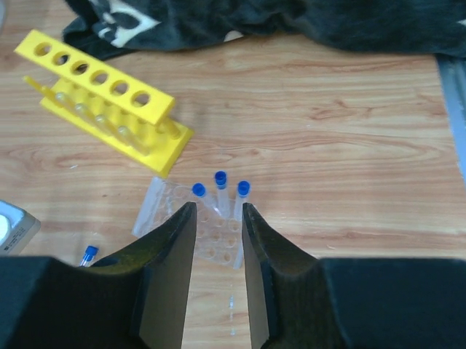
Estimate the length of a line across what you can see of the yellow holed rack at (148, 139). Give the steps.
Real size ≈ 24.8 cm
Opposite edges: (16, 48), (184, 147)
Size in the image = √((184 − 16)² + (147 − 48)²) = 195 px
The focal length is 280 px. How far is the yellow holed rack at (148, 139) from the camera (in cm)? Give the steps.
Depth = focal length × real size / size in the image = 280 × 24.8 / 195 = 35.6 cm
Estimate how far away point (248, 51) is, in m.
0.437
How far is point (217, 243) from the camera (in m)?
0.356
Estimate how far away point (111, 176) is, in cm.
39.6
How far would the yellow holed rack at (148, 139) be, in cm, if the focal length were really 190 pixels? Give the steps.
Depth = focal length × real size / size in the image = 190 × 24.8 / 195 = 24.2 cm
